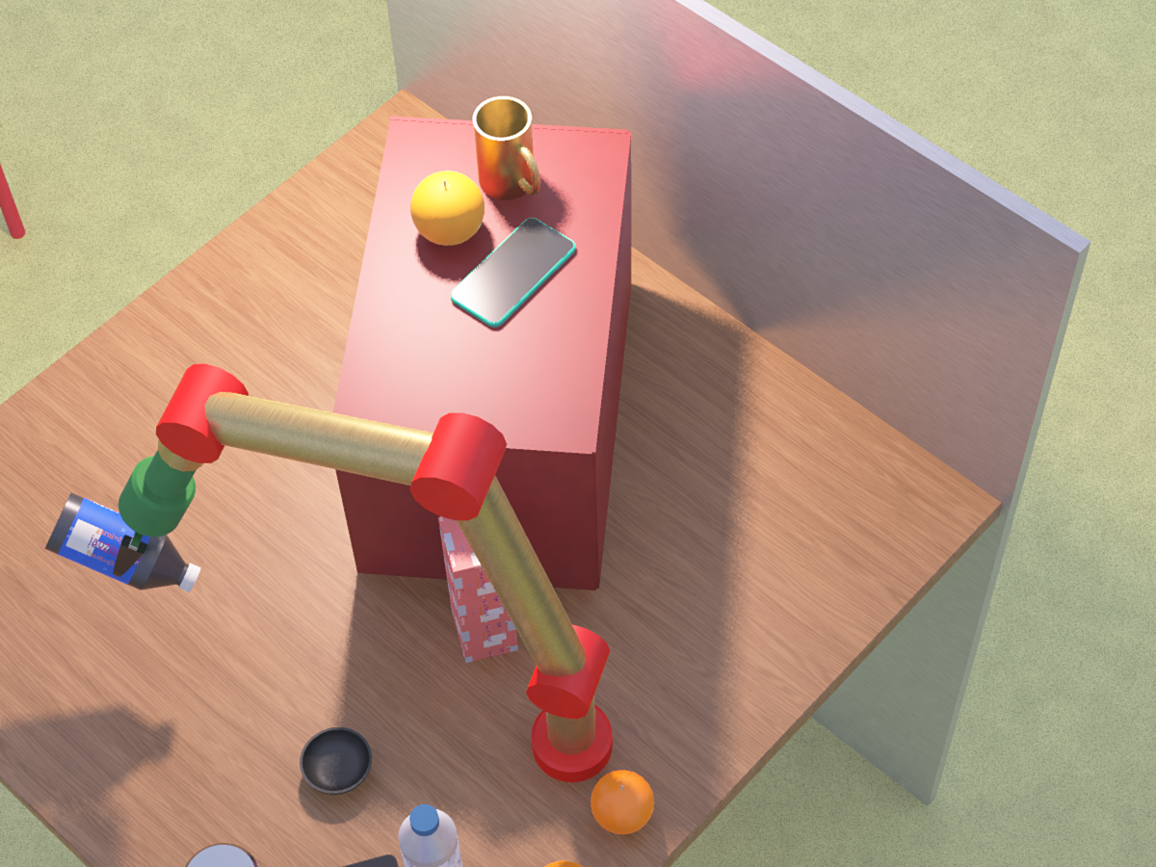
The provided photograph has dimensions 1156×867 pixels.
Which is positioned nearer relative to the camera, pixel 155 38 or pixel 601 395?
pixel 601 395

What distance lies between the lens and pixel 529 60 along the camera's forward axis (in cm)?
268.7

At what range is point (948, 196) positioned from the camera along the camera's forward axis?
2.260m

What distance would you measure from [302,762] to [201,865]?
159 mm

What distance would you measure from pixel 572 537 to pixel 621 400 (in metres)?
0.301

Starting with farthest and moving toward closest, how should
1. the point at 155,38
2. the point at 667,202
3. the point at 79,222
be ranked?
the point at 155,38 > the point at 79,222 > the point at 667,202

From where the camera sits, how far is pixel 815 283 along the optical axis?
100.56 inches

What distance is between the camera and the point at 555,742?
7.729 ft

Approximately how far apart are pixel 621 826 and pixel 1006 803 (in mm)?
1168

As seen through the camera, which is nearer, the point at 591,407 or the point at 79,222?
the point at 591,407

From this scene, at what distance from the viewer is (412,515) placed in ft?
7.943

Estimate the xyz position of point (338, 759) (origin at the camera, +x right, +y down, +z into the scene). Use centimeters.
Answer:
(-26.9, 36.6, 240.3)

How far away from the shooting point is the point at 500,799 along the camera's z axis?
2376 millimetres

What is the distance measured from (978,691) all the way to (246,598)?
1367 mm

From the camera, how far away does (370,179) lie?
288.5cm

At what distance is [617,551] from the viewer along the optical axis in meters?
2.551

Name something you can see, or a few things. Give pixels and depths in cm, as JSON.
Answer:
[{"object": "mug", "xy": [505, 149], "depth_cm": 240.6}, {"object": "bottle", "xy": [429, 839], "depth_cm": 221.3}]

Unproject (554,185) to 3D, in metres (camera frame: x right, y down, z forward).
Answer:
(-0.027, -0.289, 2.490)
